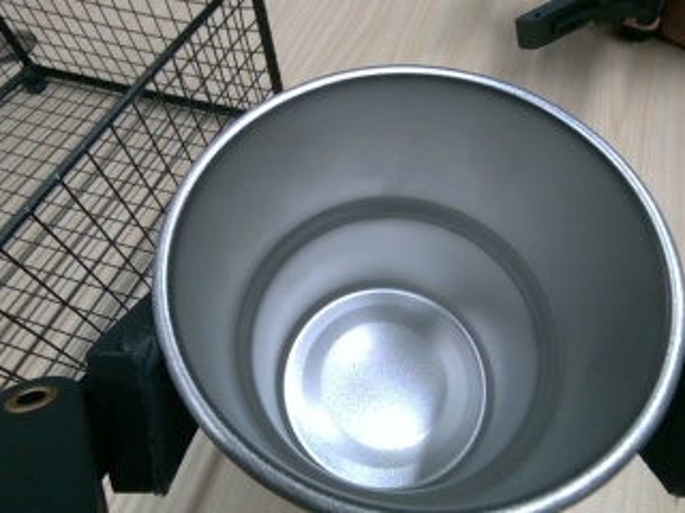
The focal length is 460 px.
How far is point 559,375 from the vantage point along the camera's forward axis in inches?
3.04

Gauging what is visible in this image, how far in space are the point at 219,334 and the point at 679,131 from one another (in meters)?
0.328

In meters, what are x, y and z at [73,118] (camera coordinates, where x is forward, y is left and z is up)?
(0.314, 0.181, 0.093)

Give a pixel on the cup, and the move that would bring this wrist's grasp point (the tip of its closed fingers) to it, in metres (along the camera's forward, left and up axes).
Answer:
[416, 311], offset (-0.005, -0.004, -0.006)

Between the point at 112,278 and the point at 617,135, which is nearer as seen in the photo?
the point at 112,278

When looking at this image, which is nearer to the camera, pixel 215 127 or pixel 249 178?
pixel 249 178

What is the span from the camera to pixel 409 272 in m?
0.104

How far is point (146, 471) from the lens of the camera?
2.68 inches

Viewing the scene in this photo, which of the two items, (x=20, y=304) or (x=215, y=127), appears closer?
(x=20, y=304)

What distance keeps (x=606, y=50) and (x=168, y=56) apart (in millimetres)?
314

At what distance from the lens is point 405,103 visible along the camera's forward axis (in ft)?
0.261

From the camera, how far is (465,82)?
0.246 feet

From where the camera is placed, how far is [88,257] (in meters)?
0.250

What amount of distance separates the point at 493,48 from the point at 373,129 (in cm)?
30.9

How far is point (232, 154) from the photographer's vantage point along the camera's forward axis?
7.2 cm

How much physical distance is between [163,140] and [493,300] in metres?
0.263

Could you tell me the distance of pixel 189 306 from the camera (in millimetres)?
65

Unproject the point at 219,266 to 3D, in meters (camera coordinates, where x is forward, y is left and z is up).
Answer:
(0.076, 0.020, -0.002)
